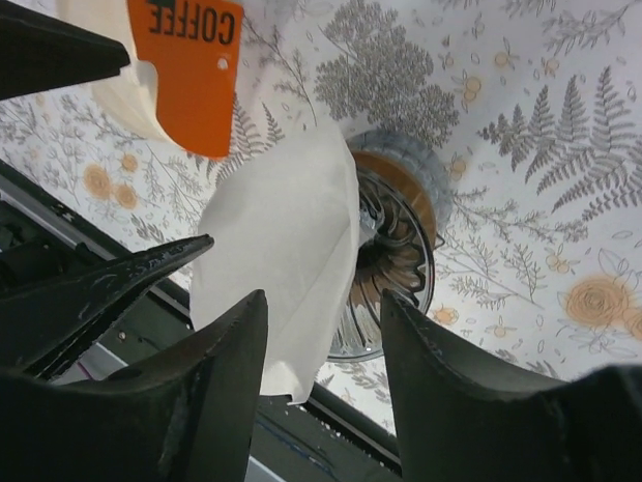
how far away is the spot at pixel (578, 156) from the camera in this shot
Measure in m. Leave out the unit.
0.289

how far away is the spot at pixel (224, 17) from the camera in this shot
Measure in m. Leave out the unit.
0.327

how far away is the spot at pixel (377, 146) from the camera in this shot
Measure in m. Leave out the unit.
0.327

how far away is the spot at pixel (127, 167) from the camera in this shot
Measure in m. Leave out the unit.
0.436

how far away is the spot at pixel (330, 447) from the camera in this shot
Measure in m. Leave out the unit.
0.462

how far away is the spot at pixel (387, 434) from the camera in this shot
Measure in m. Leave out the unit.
0.432

